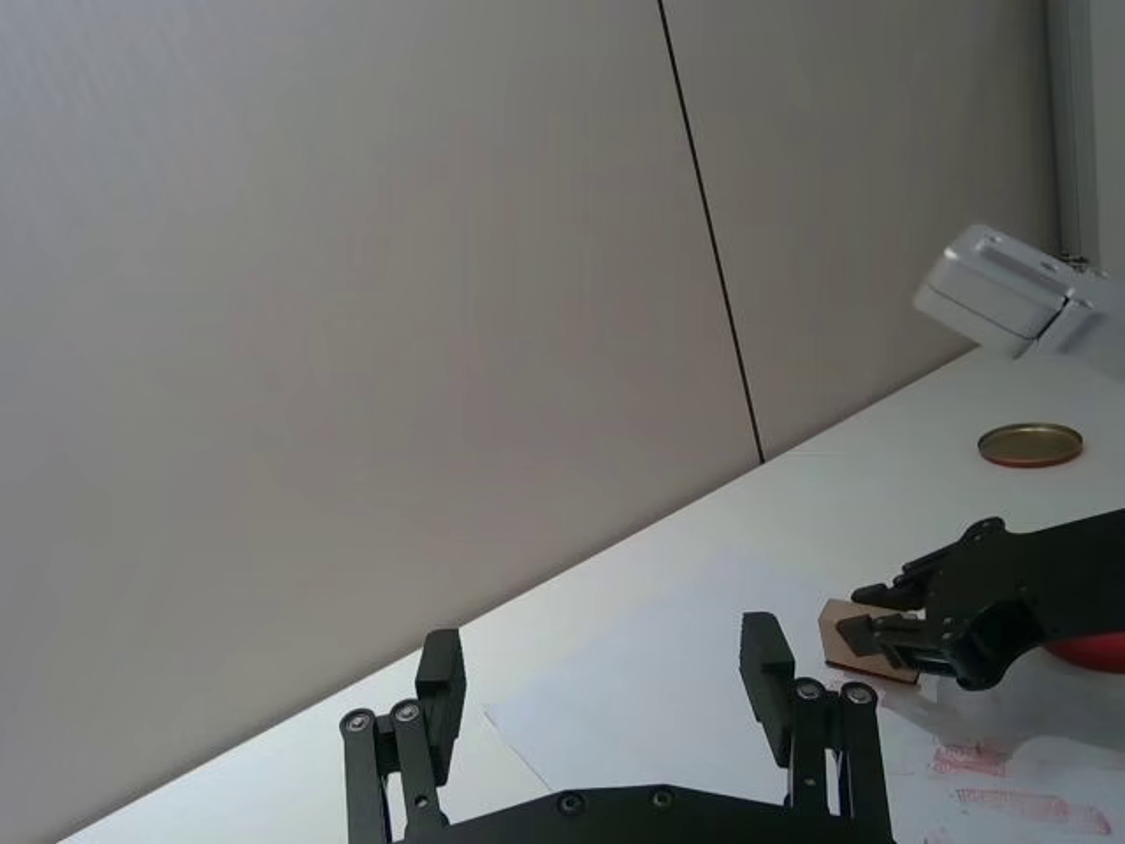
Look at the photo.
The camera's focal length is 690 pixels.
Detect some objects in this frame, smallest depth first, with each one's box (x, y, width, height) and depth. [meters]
white paper sheet: [487, 556, 638, 288], 0.315 m
red round object: [1046, 633, 79, 40], 0.347 m
gold jar lid: [977, 422, 106, 46], 0.543 m

